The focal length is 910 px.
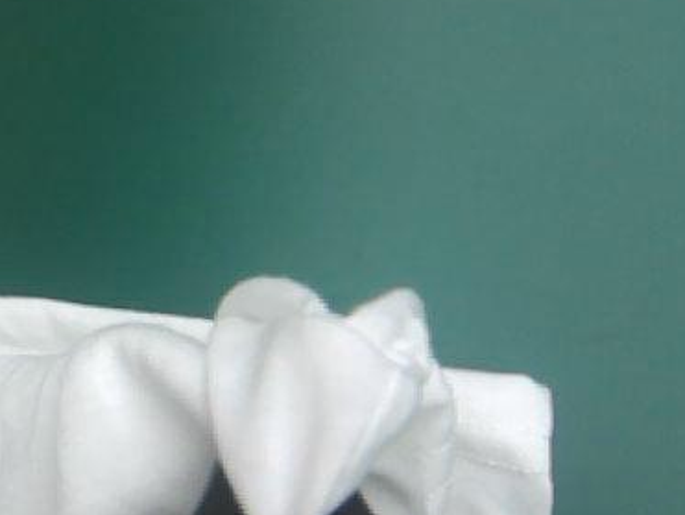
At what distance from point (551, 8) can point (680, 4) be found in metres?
0.027

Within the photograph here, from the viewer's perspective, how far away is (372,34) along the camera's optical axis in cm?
21.3

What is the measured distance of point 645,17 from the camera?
0.692 feet

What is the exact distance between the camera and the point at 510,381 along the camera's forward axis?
7.38 inches

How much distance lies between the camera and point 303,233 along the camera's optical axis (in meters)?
0.202

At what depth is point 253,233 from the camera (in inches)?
7.99

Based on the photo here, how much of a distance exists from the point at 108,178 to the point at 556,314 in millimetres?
104

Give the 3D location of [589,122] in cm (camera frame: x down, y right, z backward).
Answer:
(-2.9, 5.3, -20.5)

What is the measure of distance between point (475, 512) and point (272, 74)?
10.6 centimetres

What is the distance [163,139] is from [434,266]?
0.069 metres

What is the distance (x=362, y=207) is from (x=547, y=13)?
2.38 inches

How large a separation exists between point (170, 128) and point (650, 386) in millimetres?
118

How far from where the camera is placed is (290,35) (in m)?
0.214

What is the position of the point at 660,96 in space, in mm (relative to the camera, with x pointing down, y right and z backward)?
(-34, 68, -206)

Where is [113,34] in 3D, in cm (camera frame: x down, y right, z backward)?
(-5.3, -5.5, -21.6)

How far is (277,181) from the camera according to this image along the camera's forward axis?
206 mm

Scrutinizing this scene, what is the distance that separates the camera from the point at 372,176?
20.5 cm

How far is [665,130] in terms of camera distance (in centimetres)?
20.4
